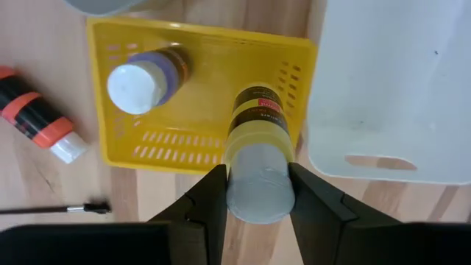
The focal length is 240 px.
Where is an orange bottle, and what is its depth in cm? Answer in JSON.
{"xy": [37, 118], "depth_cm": 21.1}
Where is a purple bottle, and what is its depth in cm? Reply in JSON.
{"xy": [143, 76], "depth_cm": 12.3}
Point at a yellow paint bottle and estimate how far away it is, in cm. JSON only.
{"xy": [257, 121], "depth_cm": 11.5}
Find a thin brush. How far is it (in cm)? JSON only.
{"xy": [55, 210], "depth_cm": 28.8}
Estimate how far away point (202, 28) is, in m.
0.154
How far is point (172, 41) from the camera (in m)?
0.209
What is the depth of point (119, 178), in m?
0.271
